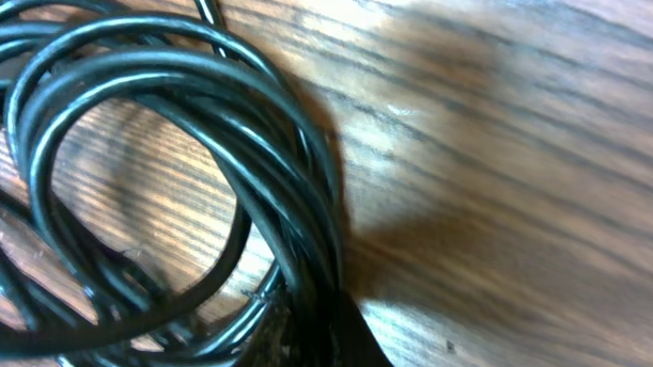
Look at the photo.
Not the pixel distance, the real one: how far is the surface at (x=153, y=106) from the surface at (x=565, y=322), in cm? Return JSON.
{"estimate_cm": 11.9}
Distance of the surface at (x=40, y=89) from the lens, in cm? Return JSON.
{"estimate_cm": 9.1}
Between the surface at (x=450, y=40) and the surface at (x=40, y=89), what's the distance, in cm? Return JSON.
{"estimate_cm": 10.6}
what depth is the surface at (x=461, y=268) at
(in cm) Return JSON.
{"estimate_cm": 9.2}
